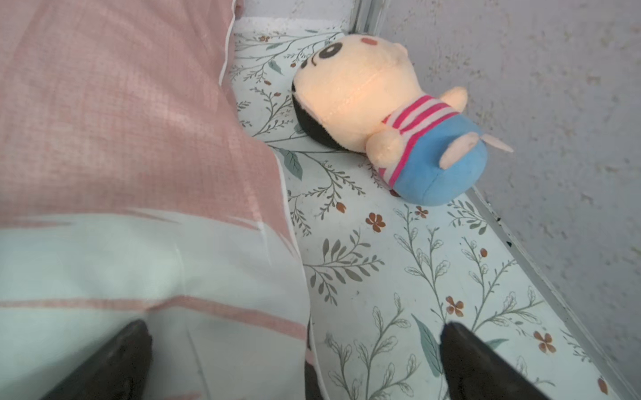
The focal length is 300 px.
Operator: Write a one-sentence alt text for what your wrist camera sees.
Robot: A plush doll in a striped top and blue bottoms lies on leaf-patterned fabric beside a pink and white cloth.
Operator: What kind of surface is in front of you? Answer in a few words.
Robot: White fabric with a leafy floral print
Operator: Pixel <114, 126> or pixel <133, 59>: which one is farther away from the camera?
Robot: pixel <133, 59>
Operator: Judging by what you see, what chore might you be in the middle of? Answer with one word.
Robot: Tidying
